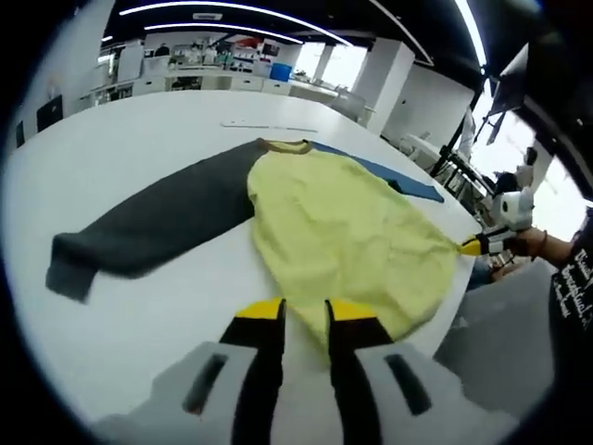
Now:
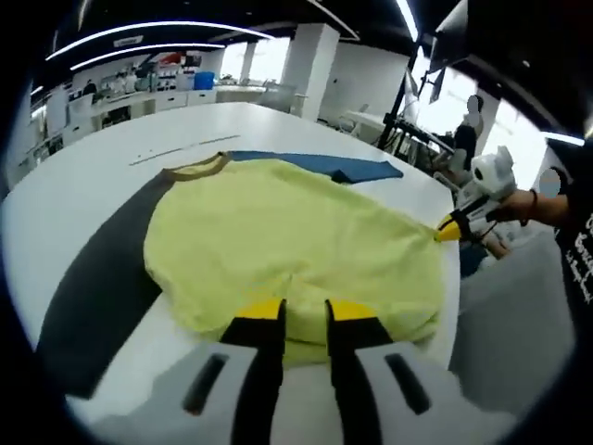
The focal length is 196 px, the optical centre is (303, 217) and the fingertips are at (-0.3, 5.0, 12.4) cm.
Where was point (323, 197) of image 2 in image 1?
[380, 195]
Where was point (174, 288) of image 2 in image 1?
[262, 218]
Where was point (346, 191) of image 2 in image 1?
[397, 196]
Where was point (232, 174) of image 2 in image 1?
[314, 159]
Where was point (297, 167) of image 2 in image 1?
[365, 168]
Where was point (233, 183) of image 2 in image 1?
[315, 165]
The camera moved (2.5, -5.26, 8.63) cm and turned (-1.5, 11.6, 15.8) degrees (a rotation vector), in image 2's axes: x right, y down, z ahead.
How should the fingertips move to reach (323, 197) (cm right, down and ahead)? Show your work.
Same point in image 1: (380, 195)
Lens distortion: too large to triangulate
Estimated depth ≈ 30.7 cm
Right of the camera ≈ 3.2 cm
Down from the camera ≈ -3.3 cm
From the fingertips = (right, down, depth) − fingertips = (3.2, -3.3, 30.7) − (-0.3, 5.0, 12.4) = (3.5, -8.3, 18.3) cm
Would the fingertips close on that exact spot? no
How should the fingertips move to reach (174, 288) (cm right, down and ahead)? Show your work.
Same point in image 1: (262, 218)
Lens distortion: too large to triangulate
Estimated depth ≈ 13.3 cm
Right of the camera ≈ -11.1 cm
Down from the camera ≈ 6.1 cm
From the fingertips = (right, down, depth) − fingertips = (-11.1, 6.1, 13.3) − (-0.3, 5.0, 12.4) = (-10.8, 1.1, 0.9) cm
Would the fingertips close on that exact spot? no
